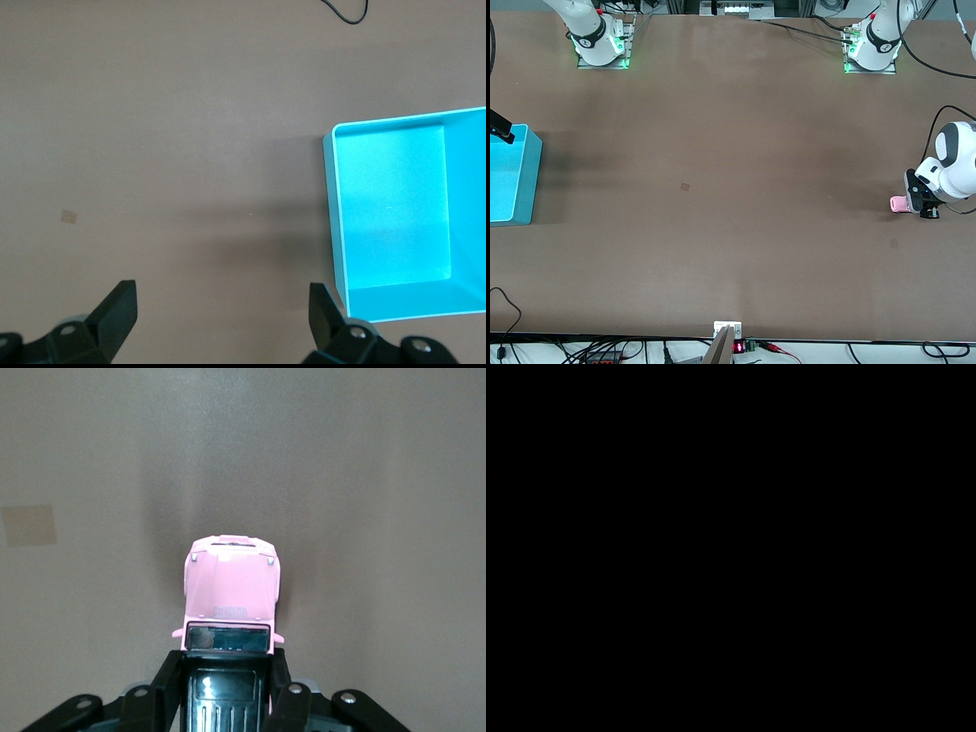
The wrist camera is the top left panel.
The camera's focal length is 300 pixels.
Which way is the cyan bin seen at x=338, y=250, left or right of the gripper jaws?
Right
From the tips of the fingers, how far forward along the approach axis is the cyan bin seen at x=338, y=250?
32.0 centimetres
